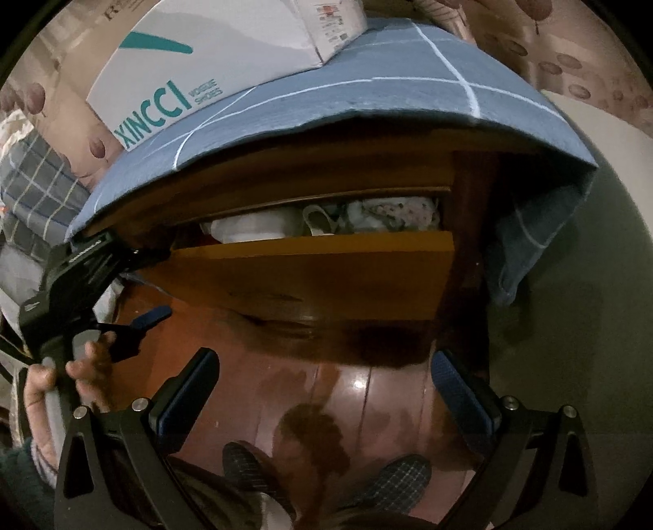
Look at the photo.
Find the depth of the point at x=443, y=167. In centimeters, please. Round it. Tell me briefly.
The point at x=443, y=167 lies at roughly 13 cm from the camera.

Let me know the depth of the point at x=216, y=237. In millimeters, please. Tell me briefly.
The estimated depth of the point at x=216, y=237 from the camera is 256 mm.

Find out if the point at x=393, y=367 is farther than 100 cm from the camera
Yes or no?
No

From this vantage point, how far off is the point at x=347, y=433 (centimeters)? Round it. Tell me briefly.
The depth of the point at x=347, y=433 is 42 cm.

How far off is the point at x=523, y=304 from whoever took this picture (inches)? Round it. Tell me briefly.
Relative to the camera, the point at x=523, y=304 sits at a depth of 9 in.

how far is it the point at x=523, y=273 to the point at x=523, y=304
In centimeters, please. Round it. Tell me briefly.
The point at x=523, y=304 lies at a distance from the point at x=523, y=273 of about 13 cm.

